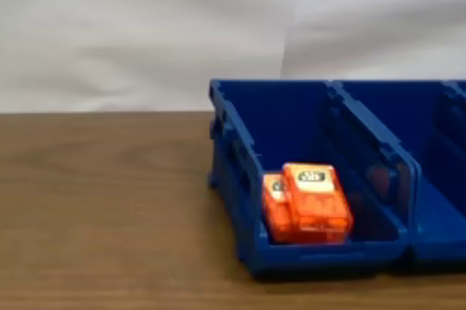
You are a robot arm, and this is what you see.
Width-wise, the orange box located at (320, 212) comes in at 36 mm.
